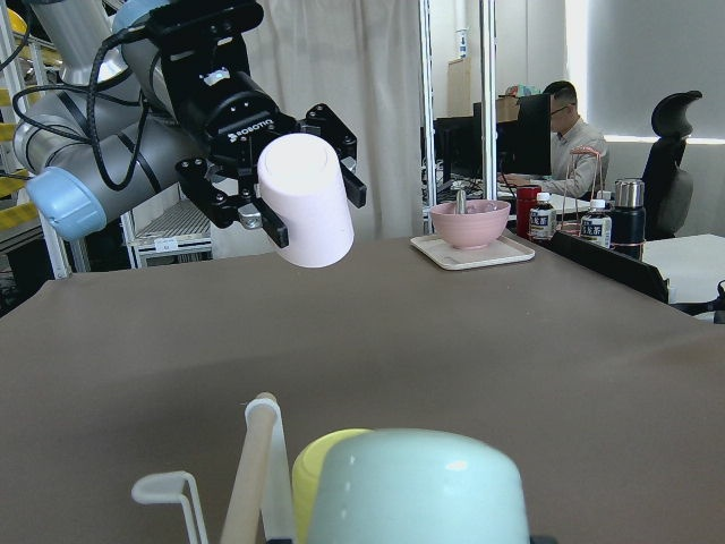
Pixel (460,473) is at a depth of 13 cm.
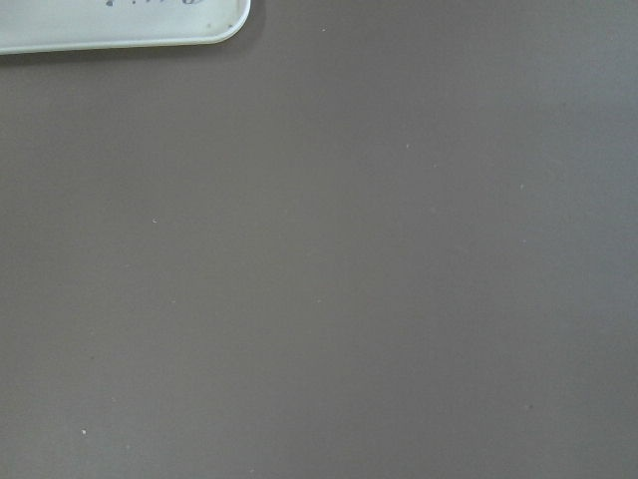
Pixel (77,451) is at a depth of 37 cm.
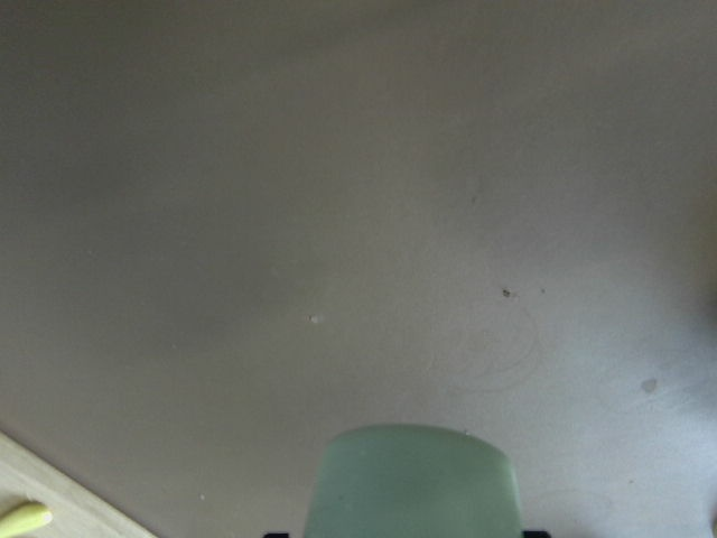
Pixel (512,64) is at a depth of 17 cm.
